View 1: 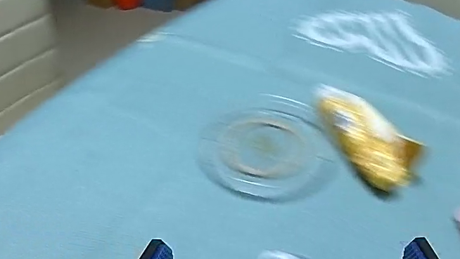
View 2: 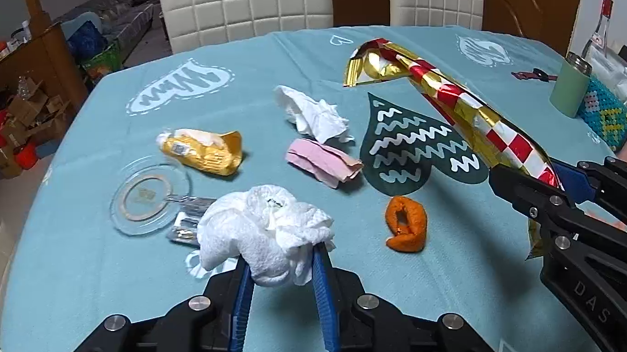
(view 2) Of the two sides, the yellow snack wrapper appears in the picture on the left.
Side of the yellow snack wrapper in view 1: right.
